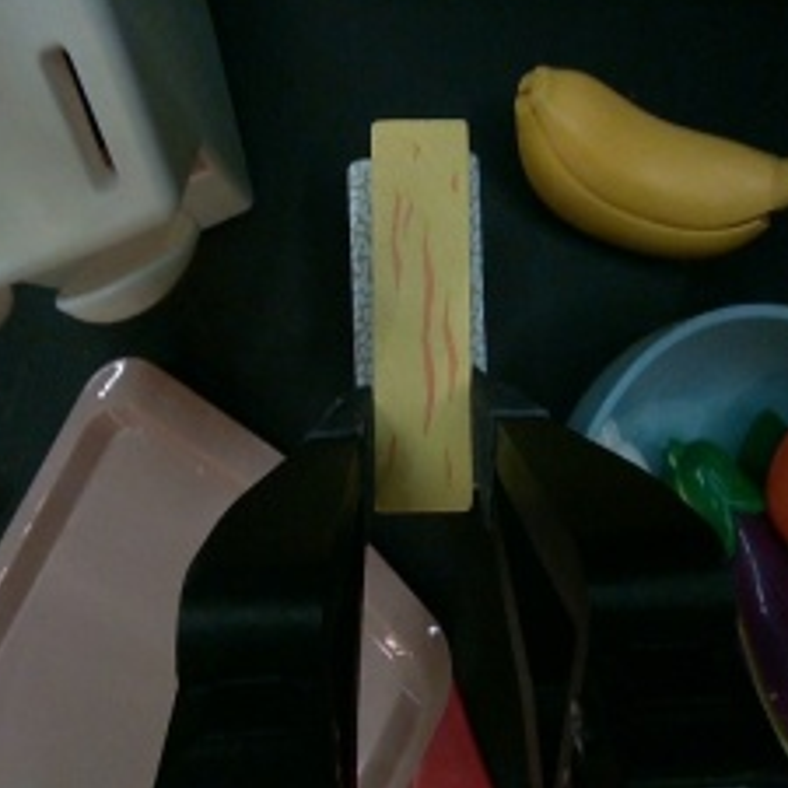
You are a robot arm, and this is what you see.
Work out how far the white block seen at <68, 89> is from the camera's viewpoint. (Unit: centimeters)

Roughly 8.2 centimeters.

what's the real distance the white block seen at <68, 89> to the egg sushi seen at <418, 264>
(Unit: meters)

Looks like 0.072 meters.

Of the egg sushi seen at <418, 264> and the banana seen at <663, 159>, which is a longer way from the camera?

Farther: the banana

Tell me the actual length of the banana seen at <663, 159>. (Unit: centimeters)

Looks like 8.3 centimeters.

